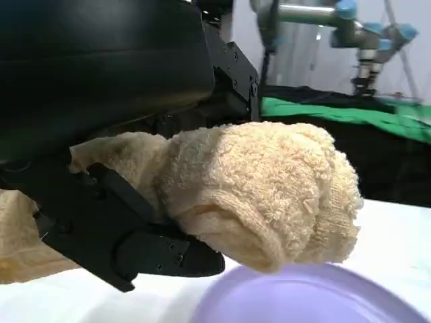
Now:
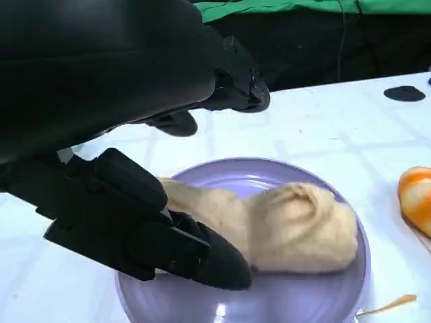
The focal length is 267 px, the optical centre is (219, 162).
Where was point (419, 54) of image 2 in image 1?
out of view
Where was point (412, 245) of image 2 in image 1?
out of view
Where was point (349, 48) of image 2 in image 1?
[409, 171]
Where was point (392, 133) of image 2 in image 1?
out of view
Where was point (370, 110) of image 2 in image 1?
out of view
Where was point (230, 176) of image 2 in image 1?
[299, 278]
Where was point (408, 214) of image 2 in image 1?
out of view
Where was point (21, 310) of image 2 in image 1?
out of view
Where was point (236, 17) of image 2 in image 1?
[304, 118]
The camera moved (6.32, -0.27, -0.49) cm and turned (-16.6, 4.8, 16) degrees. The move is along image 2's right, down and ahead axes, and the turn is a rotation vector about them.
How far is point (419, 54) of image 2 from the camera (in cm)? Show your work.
Same point in image 1: out of view, so can't triangulate
Depth ~ 72.9 cm
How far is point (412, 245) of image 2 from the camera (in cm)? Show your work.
Same point in image 1: out of view, so can't triangulate
Depth ~ 21.6 cm
